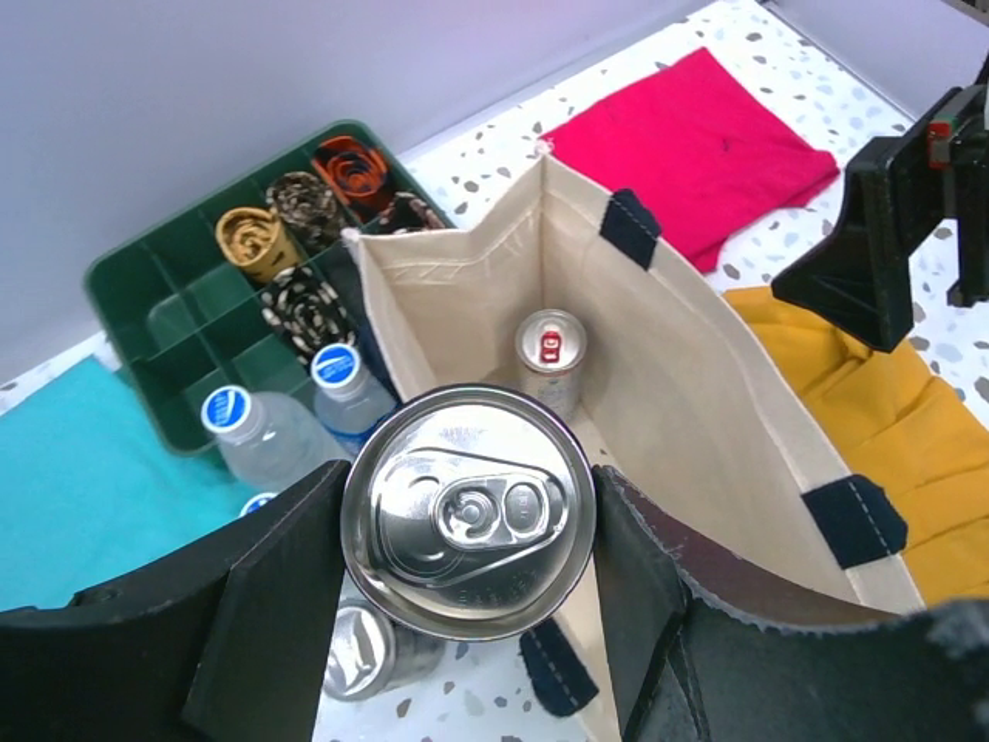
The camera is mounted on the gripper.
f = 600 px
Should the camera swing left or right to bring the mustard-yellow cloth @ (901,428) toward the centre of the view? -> right
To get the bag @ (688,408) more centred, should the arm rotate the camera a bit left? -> no
